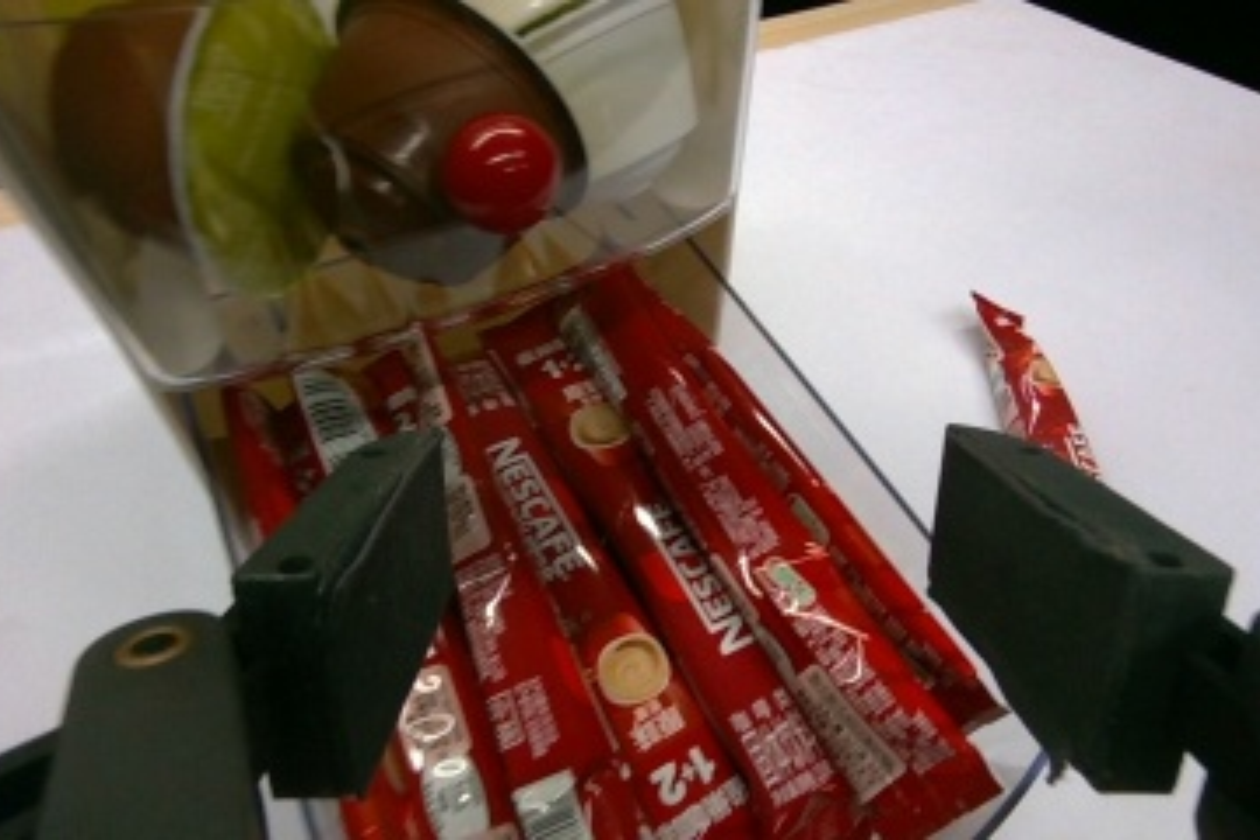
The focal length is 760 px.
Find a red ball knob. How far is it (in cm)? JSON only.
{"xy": [502, 162], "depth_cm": 10.8}
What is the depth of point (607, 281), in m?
0.20
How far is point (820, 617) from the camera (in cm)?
15.2
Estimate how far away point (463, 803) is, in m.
0.13
